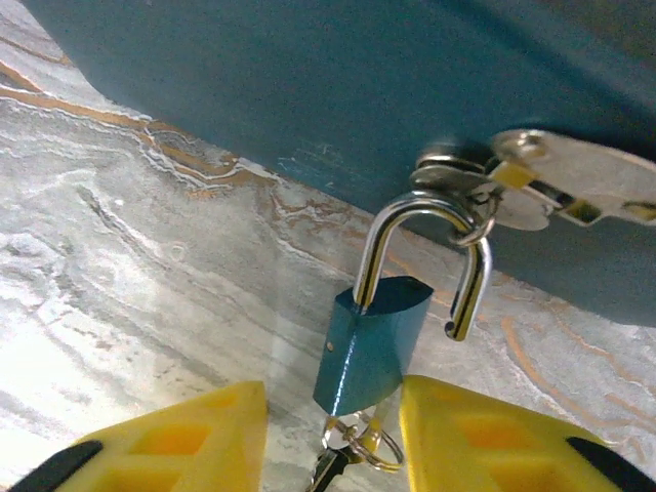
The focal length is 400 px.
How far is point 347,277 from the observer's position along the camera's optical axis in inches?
3.94

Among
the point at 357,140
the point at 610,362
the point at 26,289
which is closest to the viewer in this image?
the point at 357,140

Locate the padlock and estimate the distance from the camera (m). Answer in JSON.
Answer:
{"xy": [372, 344], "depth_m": 0.082}

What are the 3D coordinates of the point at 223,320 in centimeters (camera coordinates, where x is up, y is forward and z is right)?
(-1.7, 9.3, -2.5)

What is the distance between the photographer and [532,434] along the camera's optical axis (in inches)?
2.55

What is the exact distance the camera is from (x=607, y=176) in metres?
0.046

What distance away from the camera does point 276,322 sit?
0.314ft

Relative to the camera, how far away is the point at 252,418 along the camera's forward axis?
8.1 cm

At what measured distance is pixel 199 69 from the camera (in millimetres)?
62

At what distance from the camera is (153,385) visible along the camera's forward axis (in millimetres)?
90

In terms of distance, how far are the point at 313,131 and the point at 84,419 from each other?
7.9 centimetres

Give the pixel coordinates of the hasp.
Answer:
(552, 191)

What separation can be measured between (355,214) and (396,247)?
1.4 cm

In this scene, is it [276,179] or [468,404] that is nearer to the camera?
[468,404]

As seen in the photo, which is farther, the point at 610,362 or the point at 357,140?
the point at 610,362

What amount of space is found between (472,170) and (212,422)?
6.1cm

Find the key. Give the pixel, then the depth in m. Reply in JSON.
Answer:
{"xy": [328, 475], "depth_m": 0.095}

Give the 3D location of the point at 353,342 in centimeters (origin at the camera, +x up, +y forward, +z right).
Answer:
(-2.0, 8.0, 0.5)

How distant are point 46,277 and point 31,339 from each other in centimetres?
1.4

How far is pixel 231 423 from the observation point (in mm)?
70
